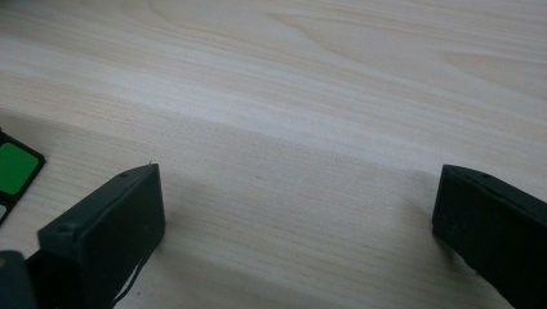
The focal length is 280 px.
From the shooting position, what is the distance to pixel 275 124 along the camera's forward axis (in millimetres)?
116

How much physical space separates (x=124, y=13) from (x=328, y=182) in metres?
0.14

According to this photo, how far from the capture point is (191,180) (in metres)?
0.10

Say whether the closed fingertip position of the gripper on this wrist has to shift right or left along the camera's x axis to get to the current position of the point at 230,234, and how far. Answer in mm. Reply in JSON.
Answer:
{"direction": "left", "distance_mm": 24}

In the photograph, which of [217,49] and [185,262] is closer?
[185,262]

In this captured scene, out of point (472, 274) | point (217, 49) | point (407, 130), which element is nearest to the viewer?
point (472, 274)

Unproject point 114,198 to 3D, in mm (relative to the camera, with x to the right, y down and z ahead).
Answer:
(-36, 10, 63)

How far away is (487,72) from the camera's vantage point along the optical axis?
12.7cm

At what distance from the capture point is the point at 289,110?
0.12m

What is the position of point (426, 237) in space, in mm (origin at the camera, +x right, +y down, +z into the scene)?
(53, 29, 95)

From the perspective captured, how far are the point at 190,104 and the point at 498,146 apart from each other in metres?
0.13

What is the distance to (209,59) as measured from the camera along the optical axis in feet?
0.43

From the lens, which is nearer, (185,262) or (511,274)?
(511,274)

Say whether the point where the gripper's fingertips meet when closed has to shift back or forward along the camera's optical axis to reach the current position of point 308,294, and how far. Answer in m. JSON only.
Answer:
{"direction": "back", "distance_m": 0.024}

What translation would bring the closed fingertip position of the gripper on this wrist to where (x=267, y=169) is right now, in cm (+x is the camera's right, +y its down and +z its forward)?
(-1.1, -0.1, -0.5)

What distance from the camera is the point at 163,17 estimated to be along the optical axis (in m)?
0.15

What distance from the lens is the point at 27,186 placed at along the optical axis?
0.341ft

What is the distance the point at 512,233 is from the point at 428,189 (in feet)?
0.14

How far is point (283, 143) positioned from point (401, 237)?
0.178 ft

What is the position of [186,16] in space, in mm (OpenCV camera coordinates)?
(-45, -73, 146)

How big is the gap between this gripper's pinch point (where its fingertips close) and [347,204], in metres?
0.02

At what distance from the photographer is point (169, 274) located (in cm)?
9.1

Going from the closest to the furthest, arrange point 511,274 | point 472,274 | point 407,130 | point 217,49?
point 511,274 → point 472,274 → point 407,130 → point 217,49

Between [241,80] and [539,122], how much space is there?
0.414 feet

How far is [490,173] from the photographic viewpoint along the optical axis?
0.10 metres

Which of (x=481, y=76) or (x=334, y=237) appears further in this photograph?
(x=481, y=76)

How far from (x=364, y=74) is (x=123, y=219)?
0.367 feet
